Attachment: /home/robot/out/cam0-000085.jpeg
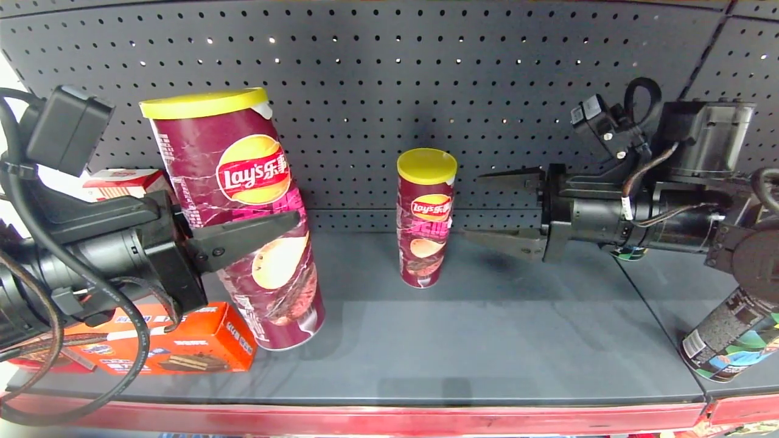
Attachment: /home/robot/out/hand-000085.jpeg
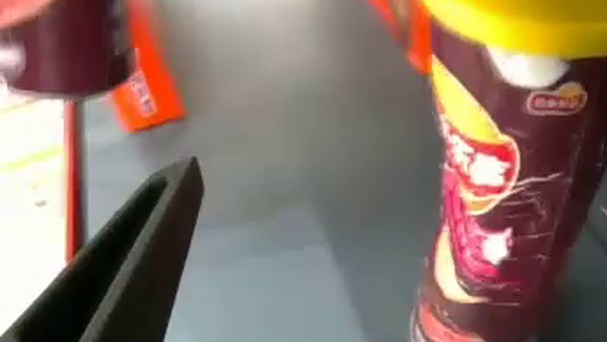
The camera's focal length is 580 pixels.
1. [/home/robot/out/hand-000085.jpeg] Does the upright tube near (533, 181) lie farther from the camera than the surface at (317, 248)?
No.
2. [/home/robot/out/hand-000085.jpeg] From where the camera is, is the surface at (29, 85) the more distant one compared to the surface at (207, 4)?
No.
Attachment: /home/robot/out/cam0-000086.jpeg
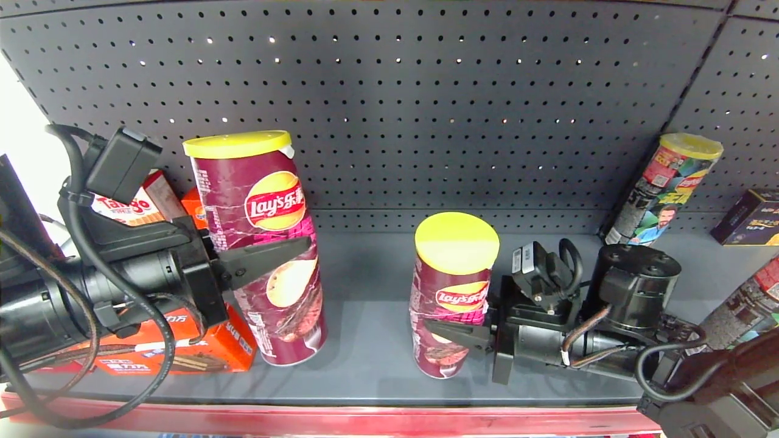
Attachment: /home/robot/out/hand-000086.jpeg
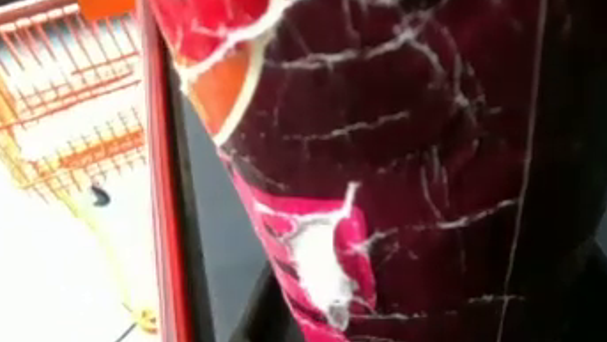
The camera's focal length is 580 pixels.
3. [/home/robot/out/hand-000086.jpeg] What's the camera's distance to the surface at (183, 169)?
Approximately 27.0 centimetres.
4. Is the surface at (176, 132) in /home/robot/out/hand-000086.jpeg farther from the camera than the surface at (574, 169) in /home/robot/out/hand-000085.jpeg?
Yes.
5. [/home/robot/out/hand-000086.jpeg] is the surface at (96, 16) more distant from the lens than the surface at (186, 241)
Yes.
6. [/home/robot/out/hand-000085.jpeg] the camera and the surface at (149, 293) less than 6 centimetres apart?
No.
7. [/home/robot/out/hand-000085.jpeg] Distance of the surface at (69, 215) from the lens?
Approximately 38.2 centimetres.
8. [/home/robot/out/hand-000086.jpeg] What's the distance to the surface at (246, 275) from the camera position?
Approximately 22.1 centimetres.
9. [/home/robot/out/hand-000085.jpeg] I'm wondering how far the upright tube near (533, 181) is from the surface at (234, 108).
Approximately 29.7 centimetres.
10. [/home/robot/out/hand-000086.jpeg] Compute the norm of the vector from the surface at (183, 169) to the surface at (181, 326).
Approximately 8.3 centimetres.
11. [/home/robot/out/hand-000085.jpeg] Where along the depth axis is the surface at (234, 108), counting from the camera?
Approximately 42.7 centimetres.
